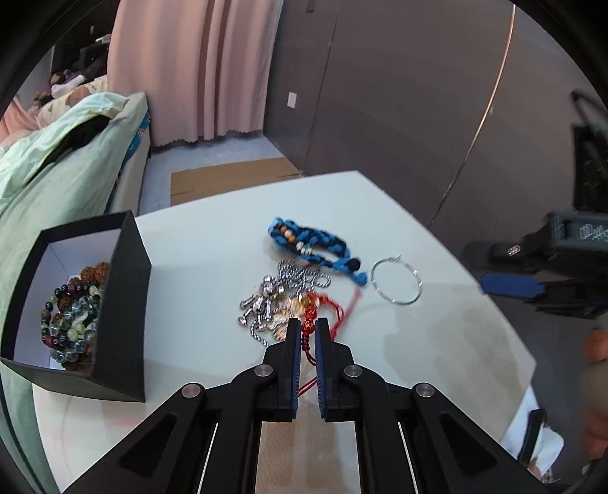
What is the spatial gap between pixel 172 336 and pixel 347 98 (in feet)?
3.061

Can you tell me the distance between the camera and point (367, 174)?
0.776 meters

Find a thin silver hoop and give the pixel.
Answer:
[396,281]

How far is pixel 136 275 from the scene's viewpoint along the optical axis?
13.4 cm

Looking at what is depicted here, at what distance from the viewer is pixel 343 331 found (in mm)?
163

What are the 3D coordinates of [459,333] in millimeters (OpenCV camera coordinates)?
(137, 62, 171)

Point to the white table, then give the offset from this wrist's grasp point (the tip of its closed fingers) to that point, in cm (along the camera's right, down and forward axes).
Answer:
(212,250), offset (-8.0, -4.6, 6.1)

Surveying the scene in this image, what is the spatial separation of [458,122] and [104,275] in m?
0.709

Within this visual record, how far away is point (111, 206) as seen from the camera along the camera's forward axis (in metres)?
0.445

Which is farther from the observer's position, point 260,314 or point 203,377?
point 260,314

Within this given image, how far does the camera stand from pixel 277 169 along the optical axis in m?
1.191

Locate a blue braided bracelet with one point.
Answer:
(312, 243)

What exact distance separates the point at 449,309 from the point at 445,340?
0.035m

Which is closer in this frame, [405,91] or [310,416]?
[310,416]

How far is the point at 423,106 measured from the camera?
48.3 cm

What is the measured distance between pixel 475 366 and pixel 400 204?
0.619m

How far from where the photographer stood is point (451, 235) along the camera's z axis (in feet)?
1.789

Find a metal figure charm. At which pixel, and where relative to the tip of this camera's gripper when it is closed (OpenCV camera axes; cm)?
(265, 297), offset (-2.8, -1.1, 3.3)

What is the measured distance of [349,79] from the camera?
2.217ft

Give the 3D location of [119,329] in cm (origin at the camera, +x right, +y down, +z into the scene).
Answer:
(-10.2, 3.6, 9.5)

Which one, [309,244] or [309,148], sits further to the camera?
[309,148]
